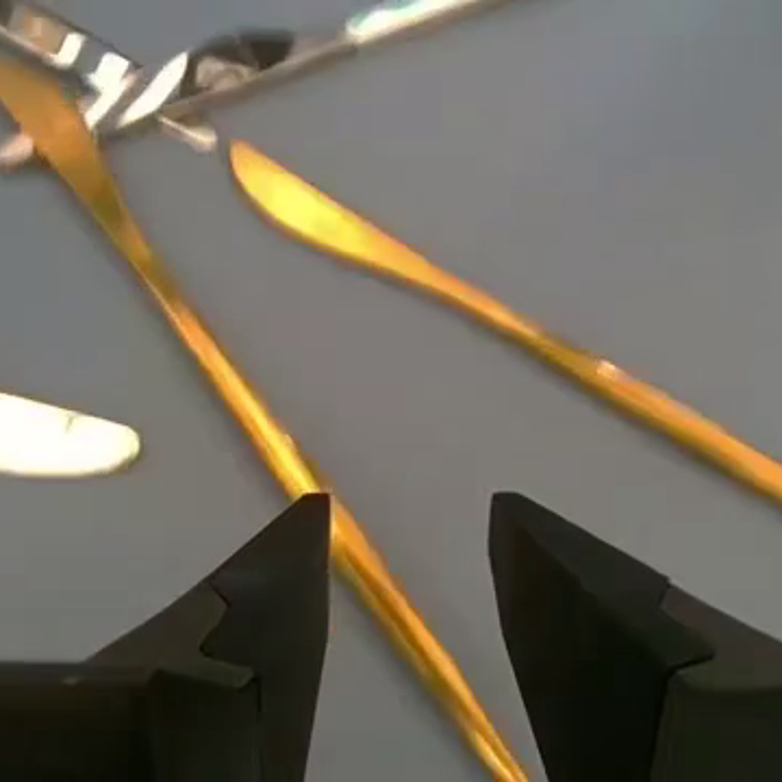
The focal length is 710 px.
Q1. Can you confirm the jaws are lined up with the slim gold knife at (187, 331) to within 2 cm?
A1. nope

